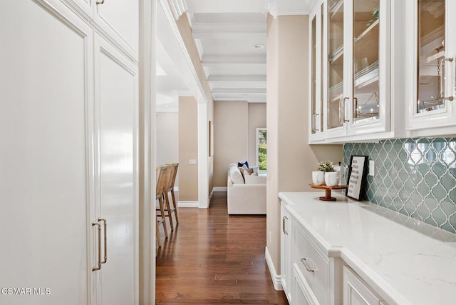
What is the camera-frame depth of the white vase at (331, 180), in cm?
221.9
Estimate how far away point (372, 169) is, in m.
2.096
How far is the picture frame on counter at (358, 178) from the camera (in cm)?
222.9
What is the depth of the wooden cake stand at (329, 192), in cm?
223.0
